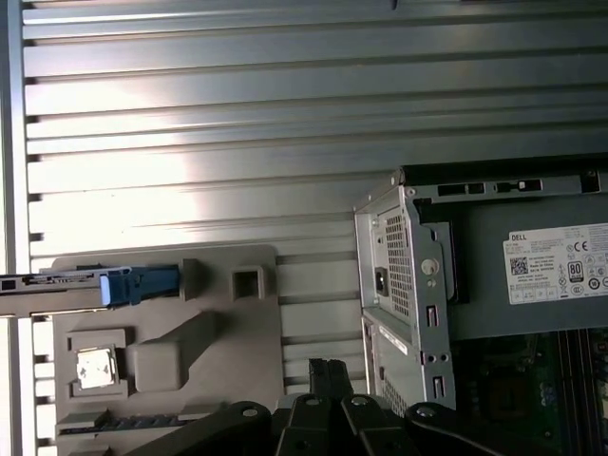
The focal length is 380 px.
The segment joining the spot at (119, 383) and the disk @ (57, 281) has a length of eighteen centimetres.
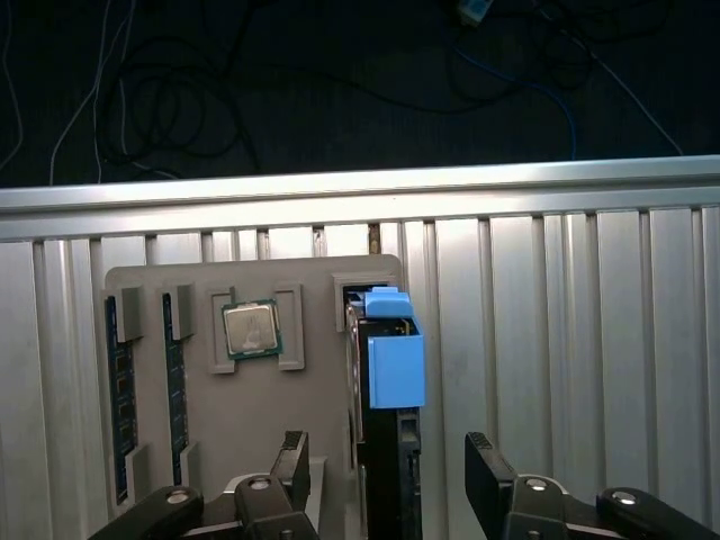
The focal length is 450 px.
The segment joining the grey fixture plate @ (316, 282) and the dark floor @ (371, 125) has a length of ninety-two centimetres.
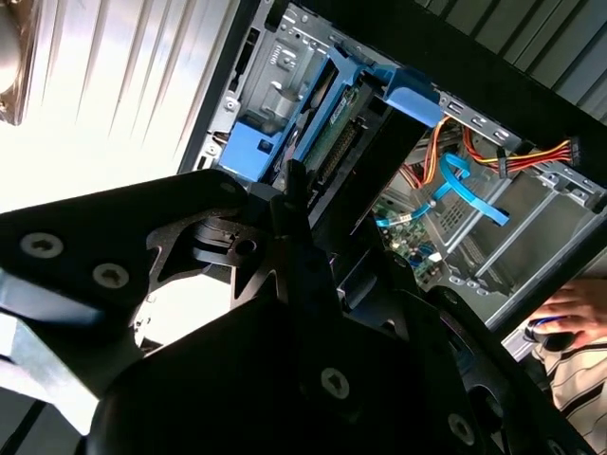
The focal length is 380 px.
The segment joining the disk @ (334, 143) and the spot at (173, 314) has a length of thirty-one centimetres.
